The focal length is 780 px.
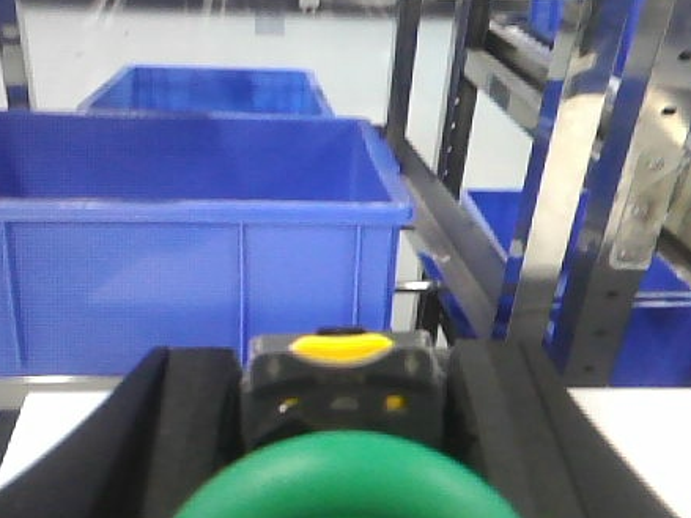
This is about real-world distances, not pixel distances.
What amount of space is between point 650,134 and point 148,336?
465 mm

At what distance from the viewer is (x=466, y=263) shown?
973 mm

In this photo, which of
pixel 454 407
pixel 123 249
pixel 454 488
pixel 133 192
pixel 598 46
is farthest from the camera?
pixel 133 192

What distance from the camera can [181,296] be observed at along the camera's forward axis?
0.670m

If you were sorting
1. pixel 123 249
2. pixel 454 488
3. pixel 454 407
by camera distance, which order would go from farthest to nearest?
pixel 123 249
pixel 454 407
pixel 454 488

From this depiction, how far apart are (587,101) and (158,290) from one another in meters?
0.385

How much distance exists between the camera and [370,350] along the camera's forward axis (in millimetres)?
114

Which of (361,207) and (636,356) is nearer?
(361,207)

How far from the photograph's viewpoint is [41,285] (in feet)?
2.145

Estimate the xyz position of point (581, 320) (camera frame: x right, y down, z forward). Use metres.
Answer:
(0.232, 0.060, 0.774)

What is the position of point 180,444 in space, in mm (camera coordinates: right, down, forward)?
(-20, 23, 99)

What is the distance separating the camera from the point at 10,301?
0.654 metres

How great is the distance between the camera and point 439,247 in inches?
40.50

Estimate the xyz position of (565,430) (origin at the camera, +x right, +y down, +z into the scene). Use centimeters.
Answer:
(2.7, 2.1, 9.6)

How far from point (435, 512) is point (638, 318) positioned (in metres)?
1.242

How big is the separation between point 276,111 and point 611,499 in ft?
4.357

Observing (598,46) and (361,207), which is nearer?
(598,46)

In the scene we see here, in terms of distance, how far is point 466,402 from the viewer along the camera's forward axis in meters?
0.102

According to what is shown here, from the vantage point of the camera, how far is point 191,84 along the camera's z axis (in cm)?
134.4

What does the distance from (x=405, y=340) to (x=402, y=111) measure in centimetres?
126.9

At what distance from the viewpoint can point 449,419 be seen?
10.7 centimetres

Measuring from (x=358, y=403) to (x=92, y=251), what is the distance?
0.578m

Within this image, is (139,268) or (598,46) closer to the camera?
(598,46)
